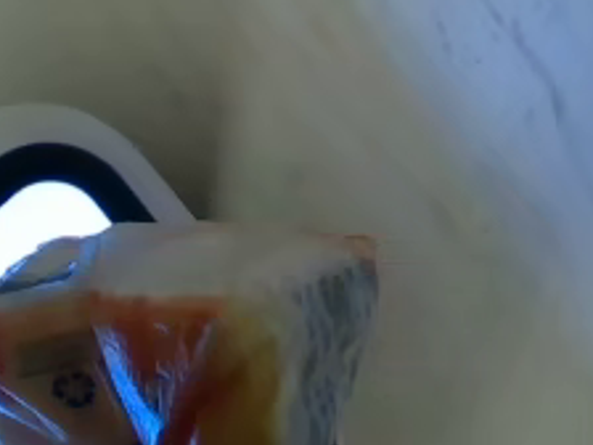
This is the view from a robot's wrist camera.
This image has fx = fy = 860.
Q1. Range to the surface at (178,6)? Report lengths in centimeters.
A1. 17.4 centimeters

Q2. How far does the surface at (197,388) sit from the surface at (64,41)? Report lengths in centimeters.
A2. 14.0 centimeters

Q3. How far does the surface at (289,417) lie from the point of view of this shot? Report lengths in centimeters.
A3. 7.7 centimeters

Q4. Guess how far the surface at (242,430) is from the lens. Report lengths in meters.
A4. 0.075 meters

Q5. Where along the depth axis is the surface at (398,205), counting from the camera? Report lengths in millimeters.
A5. 179 millimeters

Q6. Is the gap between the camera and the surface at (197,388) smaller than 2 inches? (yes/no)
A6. no

